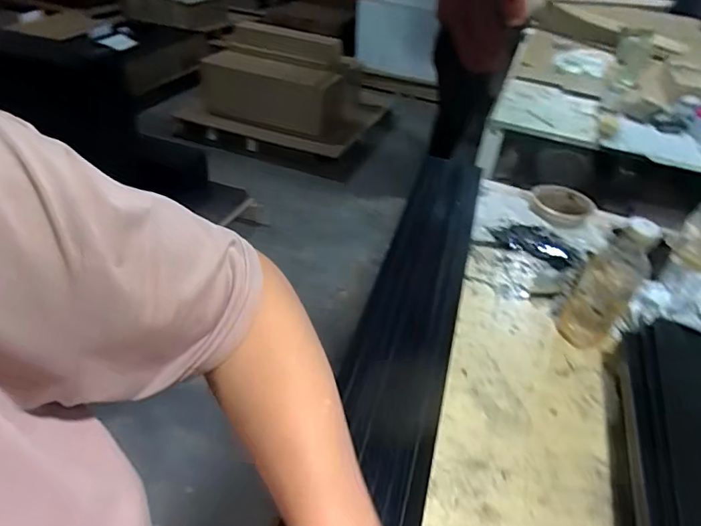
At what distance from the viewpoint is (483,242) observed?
99.8cm

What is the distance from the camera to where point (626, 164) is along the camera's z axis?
57.84 inches

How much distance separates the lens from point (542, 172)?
166.2 centimetres

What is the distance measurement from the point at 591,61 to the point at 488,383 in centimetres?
160.1

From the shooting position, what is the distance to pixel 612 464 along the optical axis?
62.8 centimetres

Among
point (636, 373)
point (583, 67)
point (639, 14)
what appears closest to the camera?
point (636, 373)

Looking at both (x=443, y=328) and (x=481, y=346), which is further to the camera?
(x=481, y=346)

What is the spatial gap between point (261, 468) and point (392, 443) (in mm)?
142

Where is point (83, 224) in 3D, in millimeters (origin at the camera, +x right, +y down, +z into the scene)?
(-113, -16, 218)

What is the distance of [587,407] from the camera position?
27.28 inches

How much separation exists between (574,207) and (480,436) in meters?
0.666

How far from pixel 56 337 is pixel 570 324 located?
75.7 cm

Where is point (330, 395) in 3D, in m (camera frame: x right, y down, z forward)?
(-0.012, 0.080, 0.310)

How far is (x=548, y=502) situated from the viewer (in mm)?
581

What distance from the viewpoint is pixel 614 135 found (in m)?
1.412

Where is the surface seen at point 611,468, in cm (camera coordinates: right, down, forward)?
(31.7, 24.9, 62.3)

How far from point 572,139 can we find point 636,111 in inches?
11.87

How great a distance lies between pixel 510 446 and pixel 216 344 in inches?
18.11

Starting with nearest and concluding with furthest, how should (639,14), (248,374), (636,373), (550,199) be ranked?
(248,374), (636,373), (550,199), (639,14)

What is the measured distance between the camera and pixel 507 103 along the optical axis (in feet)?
5.351

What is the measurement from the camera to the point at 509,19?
2.211m

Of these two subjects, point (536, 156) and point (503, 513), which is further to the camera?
point (536, 156)

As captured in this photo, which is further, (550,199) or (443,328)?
(550,199)
